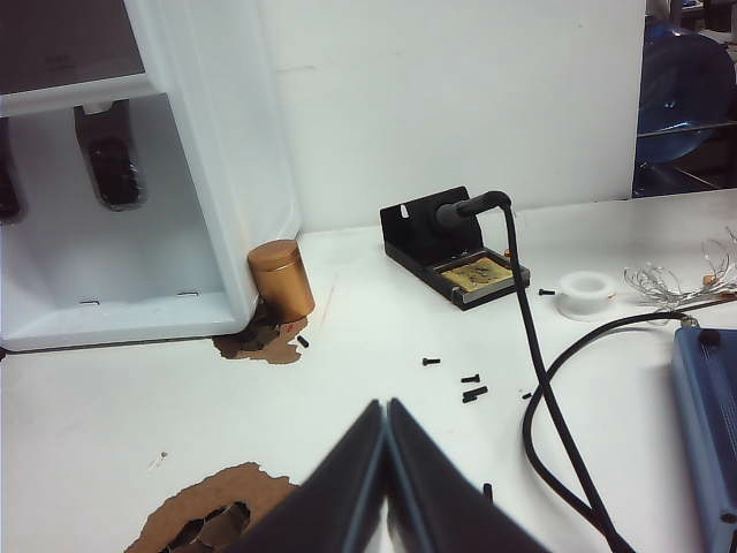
lateral correction for the small copper-coloured cylinder = Left
